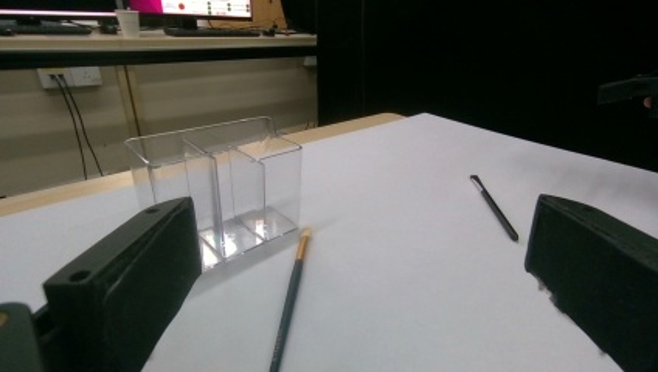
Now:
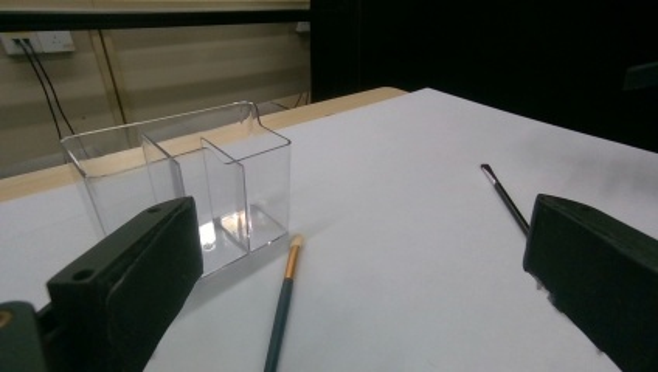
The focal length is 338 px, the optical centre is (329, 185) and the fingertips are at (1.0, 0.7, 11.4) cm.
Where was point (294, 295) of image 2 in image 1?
[304, 275]
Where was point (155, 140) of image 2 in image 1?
[194, 142]
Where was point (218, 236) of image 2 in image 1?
[238, 228]
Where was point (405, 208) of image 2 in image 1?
[401, 210]
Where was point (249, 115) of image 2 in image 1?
[267, 128]
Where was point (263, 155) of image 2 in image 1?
[280, 156]
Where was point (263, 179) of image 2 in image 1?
[279, 177]
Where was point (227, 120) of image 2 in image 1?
[249, 132]
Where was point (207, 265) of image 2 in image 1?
[219, 257]
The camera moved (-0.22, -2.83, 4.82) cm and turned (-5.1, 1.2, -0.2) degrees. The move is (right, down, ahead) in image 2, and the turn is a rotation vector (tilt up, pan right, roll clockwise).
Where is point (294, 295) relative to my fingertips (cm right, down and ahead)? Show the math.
Match in image 1: (304, 275)
Lens distortion: small
Without the rotation = (304, 275) rotated by (5.1, -1.2, 0.2) degrees = (297, 243)
Parallax in y = 243 − 295 = -52 px
Pixels from centre = 243 − 185 = 58 px
Depth = (focal length × move down − pixels from centre × move ahead) ÷ parallax = (338 × (-2.83) − 58 × 4.82) ÷ (-52) = (-956.54 − 279.56) ÷ (-52) = -1236.1 ÷ (-52) = 23.8 cm
Right of the camera = (x − centre x) × depth ÷ focal length = (294 − 329) × 23.8 ÷ 338 = -2.5 cm
Down from the camera = (y − centre y) × depth ÷ focal length = (295 − 185) × 23.8 ÷ 338 = 7.7 cm
From the fingertips = (right, down, depth) − fingertips = (-2.5, 7.7, 23.8) − (1.0, 0.7, 11.4) = (-3.5, 7.0, 12.4) cm
Is that point where the fingertips would close? no
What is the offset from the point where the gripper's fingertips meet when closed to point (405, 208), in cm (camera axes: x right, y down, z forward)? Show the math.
Match in image 1: (401, 210)
Lens distortion: small
Without the rotation = (401, 210) rotated by (5.1, -1.2, 0.2) degrees = (393, 180)
Parallax in y = 180 − 208 = -28 px
Pixels from centre = 180 − 185 = -5 px
Depth = (focal length × move down − pixels from centre × move ahead) ÷ parallax = (338 × (-2.83) − (-5) × 4.82) ÷ (-28) = (-956.54 − (-24.1)) ÷ (-28) = -932.44 ÷ (-28) = 33.3 cm
Right of the camera = (x − centre x) × depth ÷ focal length = (405 − 329) × 33.3 ÷ 338 = 7.5 cm
Down from the camera = (y − centre y) × depth ÷ focal length = (208 − 185) × 33.3 ÷ 338 = 2.3 cm
From the fingertips = (right, down, depth) − fingertips = (7.5, 2.3, 33.3) − (1.0, 0.7, 11.4) = (6.5, 1.6, 21.9) cm
Is that point where the fingertips would close? no
